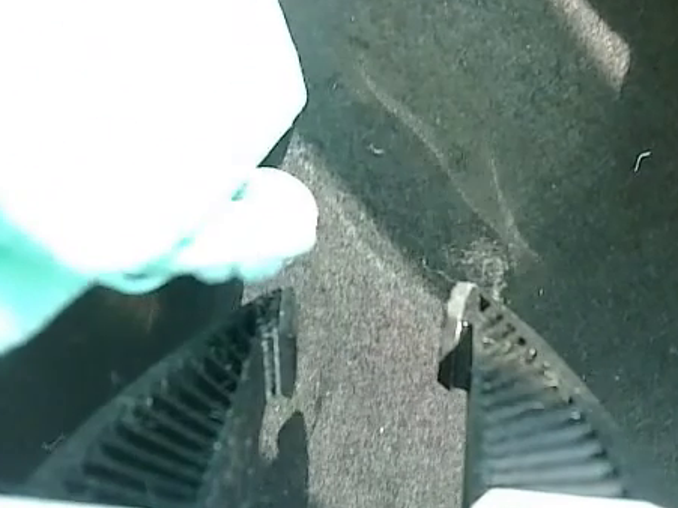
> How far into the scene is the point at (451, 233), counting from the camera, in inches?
The depth is 9.8 inches.
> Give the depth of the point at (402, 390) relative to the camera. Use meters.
About 0.260 meters from the camera.
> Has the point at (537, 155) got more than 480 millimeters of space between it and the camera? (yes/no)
No
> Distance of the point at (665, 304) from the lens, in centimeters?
Roughly 26.5 centimeters from the viewpoint.
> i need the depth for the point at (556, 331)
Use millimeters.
Roughly 262 millimeters from the viewpoint.
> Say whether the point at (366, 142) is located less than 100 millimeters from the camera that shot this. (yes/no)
No
